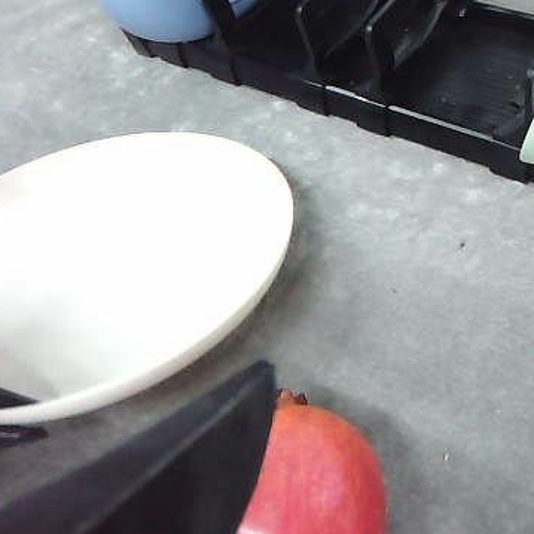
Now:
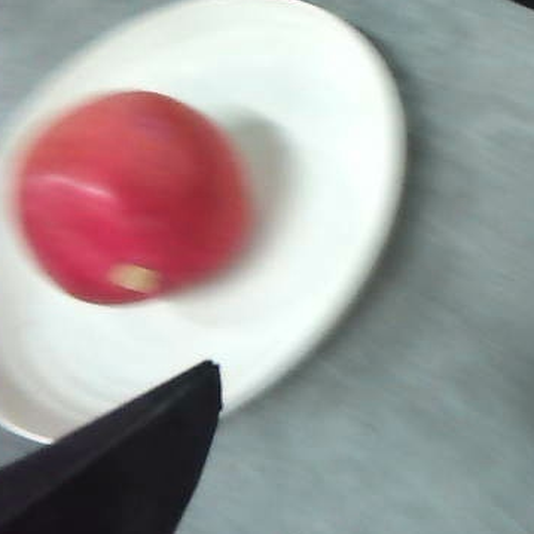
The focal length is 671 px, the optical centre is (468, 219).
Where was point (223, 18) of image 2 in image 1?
[140, 148]
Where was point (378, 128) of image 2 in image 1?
[271, 218]
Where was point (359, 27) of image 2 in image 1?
[250, 151]
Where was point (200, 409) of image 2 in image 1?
on the gripper
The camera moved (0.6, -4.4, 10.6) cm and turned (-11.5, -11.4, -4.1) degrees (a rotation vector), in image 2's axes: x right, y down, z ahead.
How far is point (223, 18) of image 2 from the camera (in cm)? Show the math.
In image 1: (140, 148)
Lens distortion: small
Without the rotation = (140, 148) rotated by (11.5, 11.4, 4.1) degrees = (293, -1)
Parallax in x = 293 - 223 = 70 px
Pixels from centre = 293 - 468 = -175 px
Depth = (focal length * move right - pixels from centre * move ahead) / parallax = (671 * 0.6 - (-175) * 10.6) / 70 = (402.6 - (-1855)) / 70 = 2257.6 / 70 = 32.3 cm
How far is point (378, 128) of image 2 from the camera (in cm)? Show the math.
In image 1: (271, 218)
Lens distortion: small
Without the rotation = (271, 218) rotated by (11.5, 11.4, 4.1) degrees = (413, 74)
Parallax in y = 74 - 128 = -54 px
Pixels from centre = 74 - 219 = -145 px
Depth = (focal length * move down - pixels from centre * move ahead) / parallax = (671 * (-4.4) - (-145) * 10.6) / (-54) = (-2952.4 - (-1537)) / (-54) = -1415.4 / (-54) = 26.2 cm
